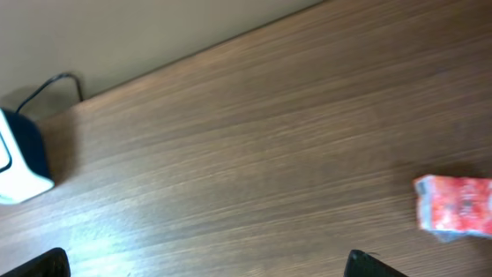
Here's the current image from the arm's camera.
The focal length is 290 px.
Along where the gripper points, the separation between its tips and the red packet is 6.0 inches.
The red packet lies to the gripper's right.
